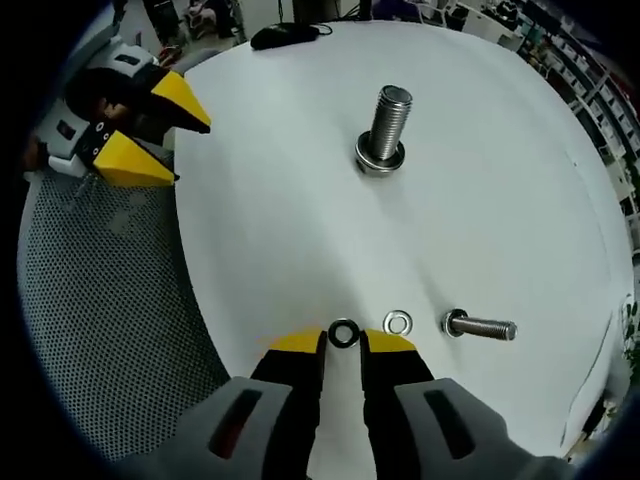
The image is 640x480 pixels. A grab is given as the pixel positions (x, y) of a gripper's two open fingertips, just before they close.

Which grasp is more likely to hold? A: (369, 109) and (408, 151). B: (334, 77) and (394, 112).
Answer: A

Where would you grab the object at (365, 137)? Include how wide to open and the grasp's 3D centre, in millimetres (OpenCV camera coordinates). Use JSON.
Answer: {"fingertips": [[355, 122], [416, 142]], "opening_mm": 41, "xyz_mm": [34, -68, 119]}

